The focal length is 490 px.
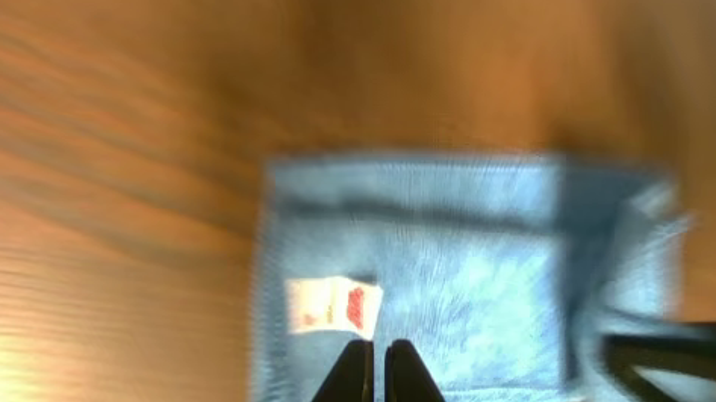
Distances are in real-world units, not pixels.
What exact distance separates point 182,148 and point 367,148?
7.2cm

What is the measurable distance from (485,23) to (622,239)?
5.17 inches

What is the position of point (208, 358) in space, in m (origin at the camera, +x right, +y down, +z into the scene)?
(-0.056, 0.059, 0.187)

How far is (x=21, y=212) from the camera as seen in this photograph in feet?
0.533

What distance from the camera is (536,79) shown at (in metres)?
0.238

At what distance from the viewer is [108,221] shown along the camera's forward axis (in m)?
0.172

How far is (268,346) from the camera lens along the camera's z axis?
18.8 cm

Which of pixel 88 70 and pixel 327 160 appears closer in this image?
pixel 88 70

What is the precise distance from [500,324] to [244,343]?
11.0cm

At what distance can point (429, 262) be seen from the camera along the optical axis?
0.664 feet

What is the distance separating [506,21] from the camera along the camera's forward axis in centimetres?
23.0

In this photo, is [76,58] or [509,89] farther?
[509,89]

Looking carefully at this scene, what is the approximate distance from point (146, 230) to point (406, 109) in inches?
4.49

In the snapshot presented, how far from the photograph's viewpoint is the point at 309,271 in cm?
18.6

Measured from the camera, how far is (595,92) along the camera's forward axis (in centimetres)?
25.4

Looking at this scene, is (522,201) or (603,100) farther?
(603,100)

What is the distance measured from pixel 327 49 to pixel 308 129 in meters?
0.034

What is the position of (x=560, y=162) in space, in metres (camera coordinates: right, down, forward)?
(0.102, -0.019, 0.242)

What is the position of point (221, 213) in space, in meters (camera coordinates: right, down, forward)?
(-0.051, 0.005, 0.186)

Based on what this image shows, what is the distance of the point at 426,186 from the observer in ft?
0.679

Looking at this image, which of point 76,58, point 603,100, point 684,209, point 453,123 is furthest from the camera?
point 684,209

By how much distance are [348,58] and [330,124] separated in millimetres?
29

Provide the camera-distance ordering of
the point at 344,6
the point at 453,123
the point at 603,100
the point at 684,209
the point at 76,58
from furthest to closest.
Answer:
the point at 684,209 > the point at 603,100 > the point at 453,123 > the point at 344,6 > the point at 76,58
